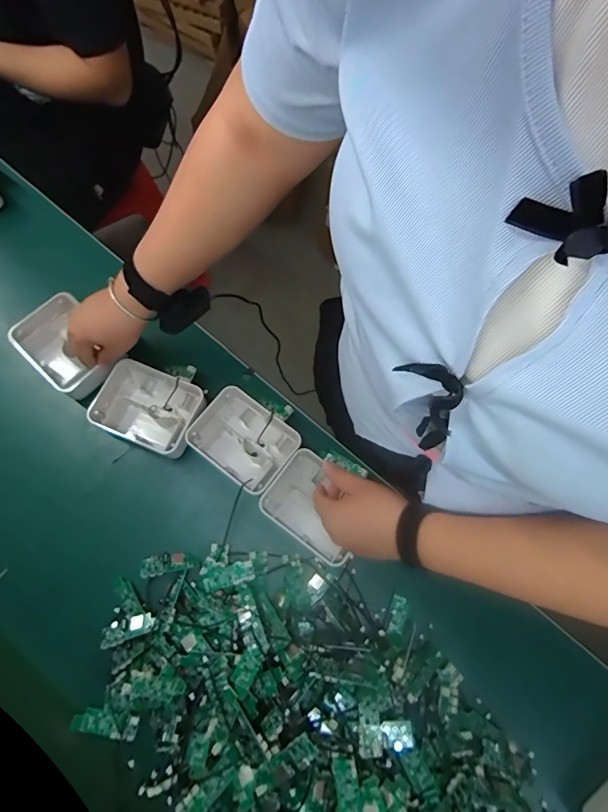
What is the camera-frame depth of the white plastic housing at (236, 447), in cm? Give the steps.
Opposite edges: (205, 408), (281, 469)
Real size across the view: about 13.0 cm
Size in the image = sqrt((281 - 205)^2 + (469 - 408)^2) = 97 px
Focal length: about 420 px
Depth = focal length * real size / size in the image = 420 * 13.0 / 97 = 56.3 cm
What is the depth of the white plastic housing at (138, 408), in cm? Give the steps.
Opposite edges: (91, 401), (186, 445)
Real size across the view: about 14.2 cm
Size in the image = sqrt((186 - 91)^2 + (445 - 401)^2) = 105 px
Depth = focal length * real size / size in the image = 420 * 14.2 / 105 = 56.8 cm
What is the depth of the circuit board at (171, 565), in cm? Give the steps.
Opposite edges: (140, 569), (192, 557)
Real size across the view: about 6.7 cm
Size in the image = sqrt((192 - 140)^2 + (569 - 557)^2) = 53 px
Depth = focal length * real size / size in the image = 420 * 6.7 / 53 = 53.1 cm
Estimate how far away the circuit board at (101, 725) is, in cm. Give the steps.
Opposite edges: (74, 716), (137, 730)
Real size across the view: about 7.3 cm
Size in the image = sqrt((137 - 74)^2 + (730 - 716)^2) = 65 px
Depth = focal length * real size / size in the image = 420 * 7.3 / 65 = 47.2 cm
